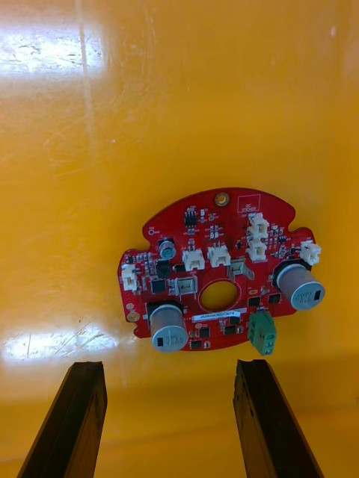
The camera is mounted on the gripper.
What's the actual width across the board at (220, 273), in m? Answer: 0.09m
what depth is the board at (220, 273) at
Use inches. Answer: 5in
